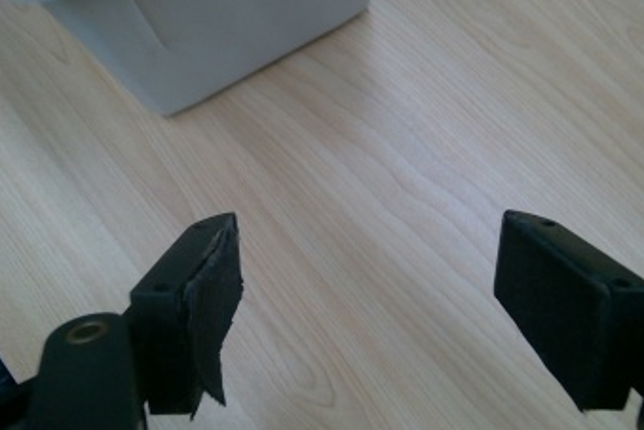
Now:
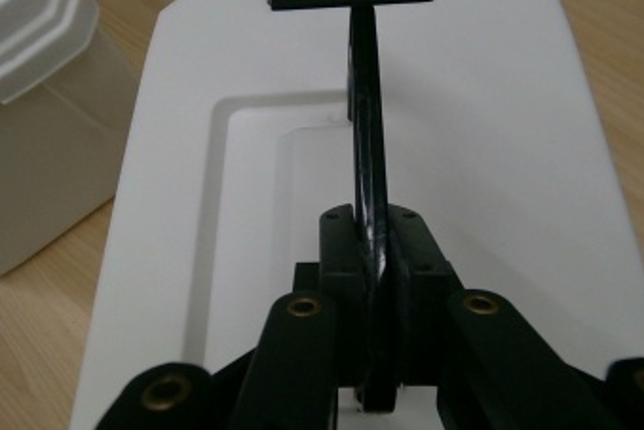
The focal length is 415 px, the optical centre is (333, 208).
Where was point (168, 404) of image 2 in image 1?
on the gripper
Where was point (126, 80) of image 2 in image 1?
out of view
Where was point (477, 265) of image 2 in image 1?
out of view
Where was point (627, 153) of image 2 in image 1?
out of view
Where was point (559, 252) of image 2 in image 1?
out of view
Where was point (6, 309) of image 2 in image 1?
[174, 149]
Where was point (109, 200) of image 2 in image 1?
[289, 56]
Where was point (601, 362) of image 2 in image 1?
out of view
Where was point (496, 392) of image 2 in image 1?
on the gripper
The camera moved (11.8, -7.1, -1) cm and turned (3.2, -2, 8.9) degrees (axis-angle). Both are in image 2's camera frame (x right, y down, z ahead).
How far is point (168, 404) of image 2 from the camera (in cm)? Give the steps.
In image 1: it moves with the camera, so can't triangulate
Depth by eye ≈ 5.3 cm
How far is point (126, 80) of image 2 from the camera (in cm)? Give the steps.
In image 1: out of view, so can't triangulate
Depth by eye ≈ 21.2 cm
